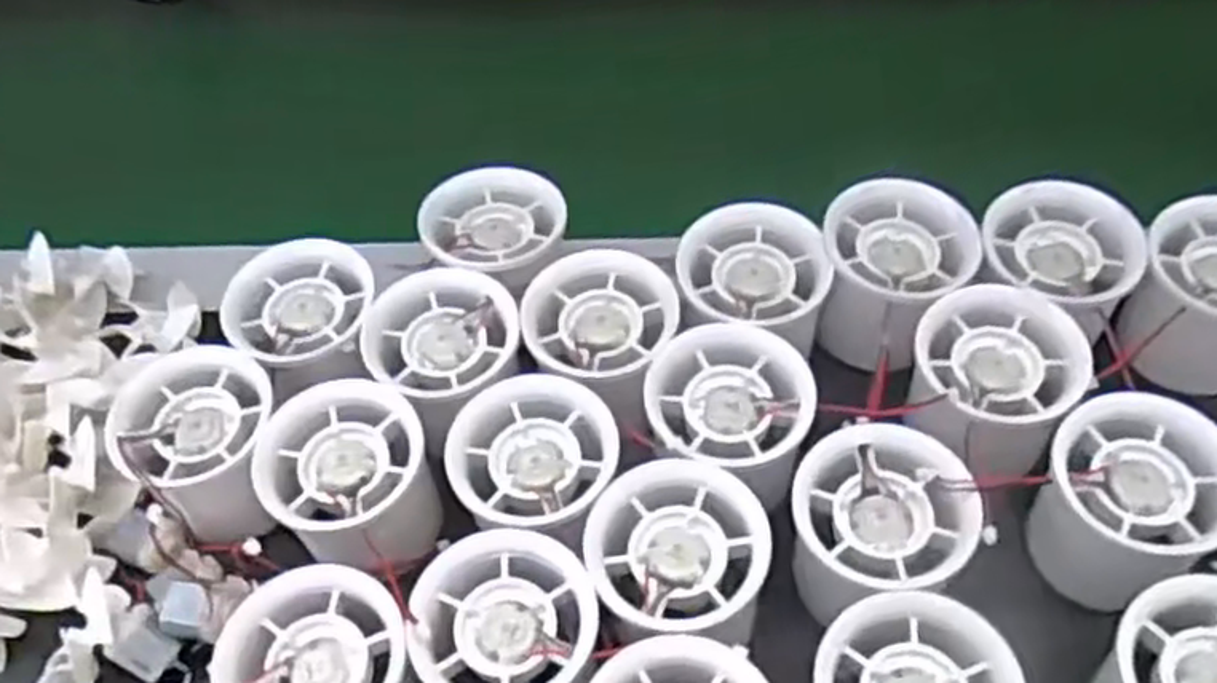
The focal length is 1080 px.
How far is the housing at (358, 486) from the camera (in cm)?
37.3
